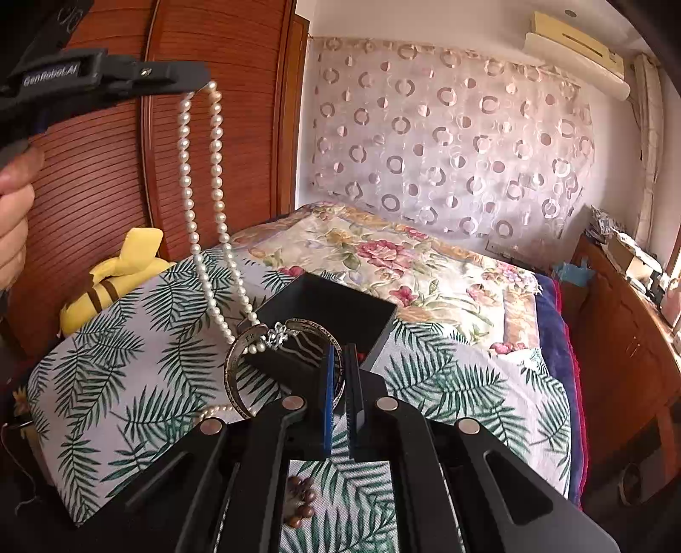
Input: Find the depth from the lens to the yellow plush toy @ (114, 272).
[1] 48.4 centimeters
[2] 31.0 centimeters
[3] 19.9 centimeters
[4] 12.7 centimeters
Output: [1]
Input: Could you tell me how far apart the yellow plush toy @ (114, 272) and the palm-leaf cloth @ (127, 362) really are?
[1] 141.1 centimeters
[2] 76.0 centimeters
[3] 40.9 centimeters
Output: [3]
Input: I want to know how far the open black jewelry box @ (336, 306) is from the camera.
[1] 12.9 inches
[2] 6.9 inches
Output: [1]
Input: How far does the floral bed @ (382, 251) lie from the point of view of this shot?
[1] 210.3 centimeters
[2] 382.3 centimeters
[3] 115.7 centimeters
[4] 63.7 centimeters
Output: [3]
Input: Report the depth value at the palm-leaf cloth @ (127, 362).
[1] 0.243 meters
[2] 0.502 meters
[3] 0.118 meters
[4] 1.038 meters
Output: [1]
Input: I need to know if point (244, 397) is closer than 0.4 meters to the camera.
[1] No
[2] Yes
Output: [2]
